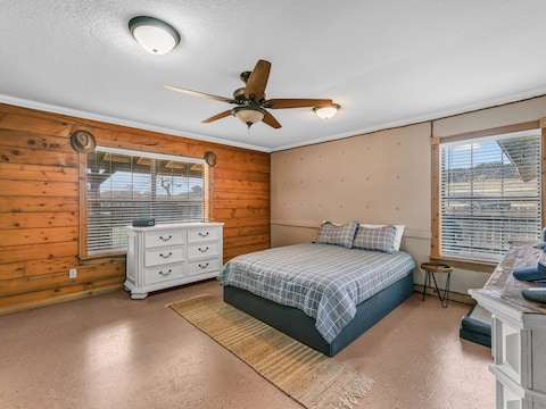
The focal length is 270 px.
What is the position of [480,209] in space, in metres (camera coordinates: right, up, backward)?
(2.56, -0.06, -3.43)

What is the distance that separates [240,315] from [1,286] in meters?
2.69

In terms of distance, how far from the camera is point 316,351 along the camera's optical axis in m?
2.31

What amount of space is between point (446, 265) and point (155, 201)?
4207 mm

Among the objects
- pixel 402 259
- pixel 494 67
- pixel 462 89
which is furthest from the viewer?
pixel 402 259

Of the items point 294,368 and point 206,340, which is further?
point 206,340

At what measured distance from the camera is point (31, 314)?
294 centimetres

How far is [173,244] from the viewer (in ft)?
12.3

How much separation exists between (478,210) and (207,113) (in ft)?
11.9

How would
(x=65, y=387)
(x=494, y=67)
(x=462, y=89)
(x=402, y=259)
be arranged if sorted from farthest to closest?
(x=402, y=259) > (x=462, y=89) > (x=494, y=67) > (x=65, y=387)

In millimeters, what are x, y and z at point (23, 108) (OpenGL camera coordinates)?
(-2901, 1115, -3011)

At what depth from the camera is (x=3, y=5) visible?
1561 mm

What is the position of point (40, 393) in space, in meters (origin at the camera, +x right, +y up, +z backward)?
(-1.56, -1.27, -1.74)

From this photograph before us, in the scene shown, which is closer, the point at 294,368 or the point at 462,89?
the point at 294,368

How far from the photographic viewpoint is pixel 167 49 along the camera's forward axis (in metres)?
1.87

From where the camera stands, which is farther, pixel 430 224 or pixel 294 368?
pixel 430 224

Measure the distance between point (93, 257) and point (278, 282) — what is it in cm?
261

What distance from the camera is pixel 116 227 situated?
12.3 ft

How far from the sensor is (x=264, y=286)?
2.70 meters

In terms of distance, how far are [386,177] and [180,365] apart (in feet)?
11.7

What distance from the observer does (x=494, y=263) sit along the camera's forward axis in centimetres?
326

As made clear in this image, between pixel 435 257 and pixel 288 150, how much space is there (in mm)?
3190

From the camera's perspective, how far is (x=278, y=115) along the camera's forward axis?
3.63 meters
